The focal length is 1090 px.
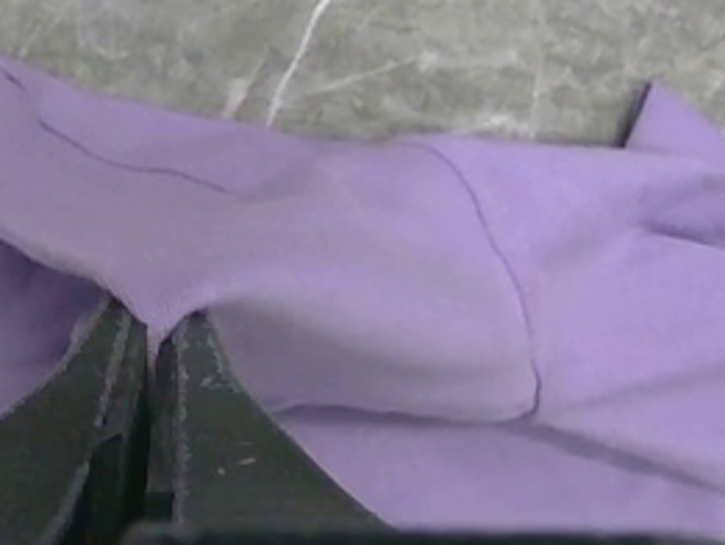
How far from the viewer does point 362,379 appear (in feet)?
0.976

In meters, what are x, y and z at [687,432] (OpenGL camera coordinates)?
(0.104, -0.051, -0.376)

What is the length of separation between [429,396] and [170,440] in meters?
0.223

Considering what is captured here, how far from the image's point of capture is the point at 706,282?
37.2 cm

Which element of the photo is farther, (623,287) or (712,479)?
(712,479)

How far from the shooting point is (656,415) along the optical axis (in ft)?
1.207

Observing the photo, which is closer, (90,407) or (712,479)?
(90,407)

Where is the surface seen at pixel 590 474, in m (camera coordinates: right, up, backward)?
(0.074, -0.066, -0.382)

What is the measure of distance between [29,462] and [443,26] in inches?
12.15

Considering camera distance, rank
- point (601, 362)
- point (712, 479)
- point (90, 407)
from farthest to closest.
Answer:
point (712, 479)
point (601, 362)
point (90, 407)

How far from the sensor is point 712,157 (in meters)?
0.417

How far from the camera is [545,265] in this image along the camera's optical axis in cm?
33.8

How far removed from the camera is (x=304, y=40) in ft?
1.130

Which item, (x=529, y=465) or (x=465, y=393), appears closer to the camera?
(x=465, y=393)

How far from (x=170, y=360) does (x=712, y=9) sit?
376mm

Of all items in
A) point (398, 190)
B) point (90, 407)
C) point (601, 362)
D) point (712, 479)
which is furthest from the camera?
point (712, 479)

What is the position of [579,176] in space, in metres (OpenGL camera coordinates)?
(0.065, 0.030, -0.344)

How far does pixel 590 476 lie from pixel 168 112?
7.38 inches

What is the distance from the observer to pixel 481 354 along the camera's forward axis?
1.023 feet

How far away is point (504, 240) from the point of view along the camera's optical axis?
0.325 meters

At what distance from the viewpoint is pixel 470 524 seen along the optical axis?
362 mm

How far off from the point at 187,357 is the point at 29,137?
0.193 m

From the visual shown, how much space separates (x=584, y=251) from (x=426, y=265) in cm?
6.9
